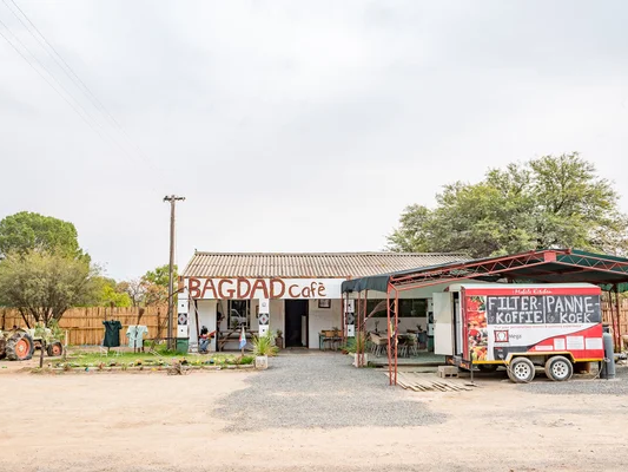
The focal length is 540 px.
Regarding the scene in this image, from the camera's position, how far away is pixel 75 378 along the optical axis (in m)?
14.7

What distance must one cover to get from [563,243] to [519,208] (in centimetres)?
305

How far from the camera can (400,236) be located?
39.1 m

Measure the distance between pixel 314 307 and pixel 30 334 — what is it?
11.1 meters

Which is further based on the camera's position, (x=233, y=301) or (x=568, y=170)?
(x=568, y=170)

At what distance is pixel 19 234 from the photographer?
46275 mm

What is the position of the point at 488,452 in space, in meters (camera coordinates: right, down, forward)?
(2.29, 2.85, 7.16)

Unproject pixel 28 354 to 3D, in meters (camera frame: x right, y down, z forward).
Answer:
(-10.44, 4.34, 19.63)

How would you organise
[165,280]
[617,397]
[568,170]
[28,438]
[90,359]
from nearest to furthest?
1. [28,438]
2. [617,397]
3. [90,359]
4. [568,170]
5. [165,280]

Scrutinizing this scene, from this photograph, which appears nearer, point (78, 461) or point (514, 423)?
point (78, 461)

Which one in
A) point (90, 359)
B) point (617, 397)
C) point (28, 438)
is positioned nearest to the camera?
point (28, 438)

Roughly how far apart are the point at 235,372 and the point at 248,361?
105cm

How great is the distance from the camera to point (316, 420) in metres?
9.14

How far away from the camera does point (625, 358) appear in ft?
56.8

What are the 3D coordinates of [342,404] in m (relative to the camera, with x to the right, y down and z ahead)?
(0.55, 3.29, 10.61)

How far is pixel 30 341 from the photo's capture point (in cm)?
1967

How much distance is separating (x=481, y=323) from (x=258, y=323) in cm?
1125

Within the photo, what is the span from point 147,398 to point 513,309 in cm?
896

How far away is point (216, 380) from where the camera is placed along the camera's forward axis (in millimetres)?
14139

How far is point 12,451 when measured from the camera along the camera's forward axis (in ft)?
23.8

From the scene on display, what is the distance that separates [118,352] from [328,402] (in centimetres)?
1334

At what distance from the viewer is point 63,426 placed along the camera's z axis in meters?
8.81

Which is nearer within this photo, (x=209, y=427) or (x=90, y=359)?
(x=209, y=427)
